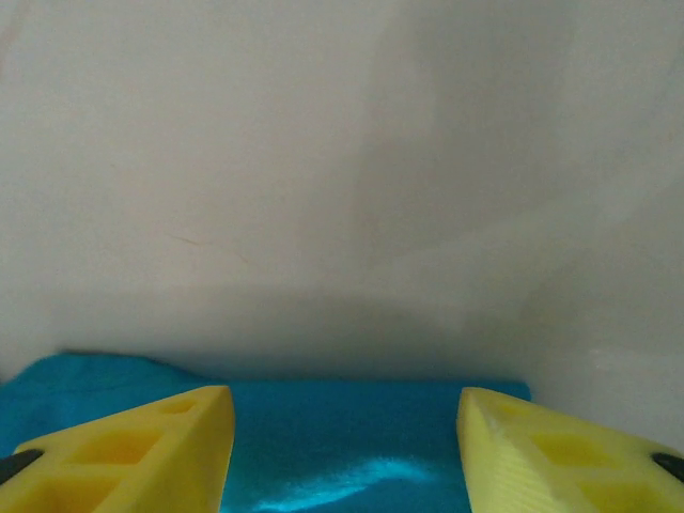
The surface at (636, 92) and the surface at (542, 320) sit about 5cm from each other.
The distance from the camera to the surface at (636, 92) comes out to 7cm.
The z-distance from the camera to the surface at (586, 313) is 9cm.
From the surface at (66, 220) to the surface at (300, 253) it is 7cm.
